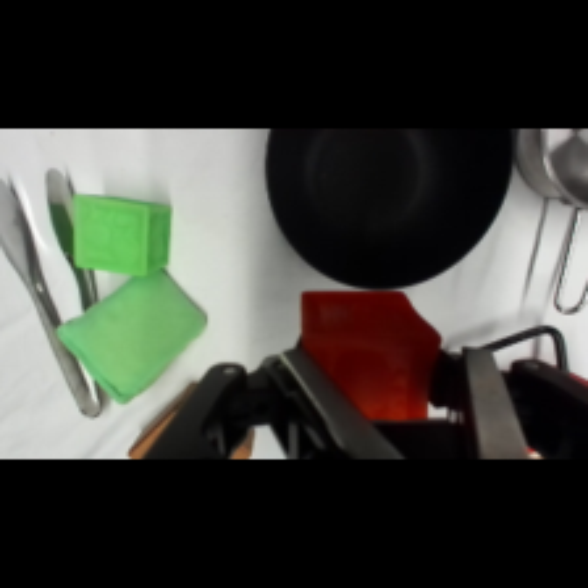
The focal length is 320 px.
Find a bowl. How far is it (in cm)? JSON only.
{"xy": [389, 203], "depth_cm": 29.2}
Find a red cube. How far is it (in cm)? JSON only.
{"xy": [368, 355], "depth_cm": 12.3}
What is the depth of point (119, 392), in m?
0.26
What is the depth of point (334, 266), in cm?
26.2
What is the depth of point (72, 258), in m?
0.28
